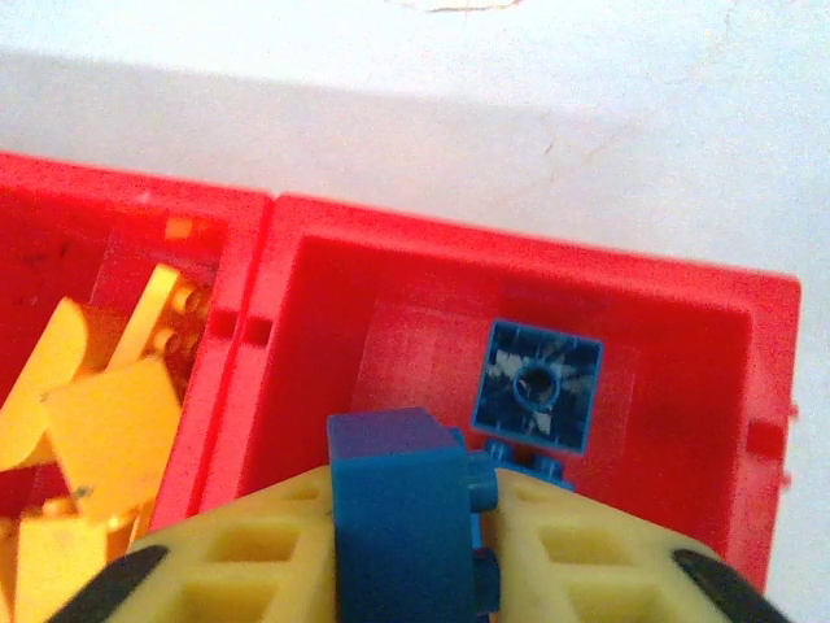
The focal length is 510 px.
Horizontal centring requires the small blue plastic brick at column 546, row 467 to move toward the left.
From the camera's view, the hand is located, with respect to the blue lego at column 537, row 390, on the left.
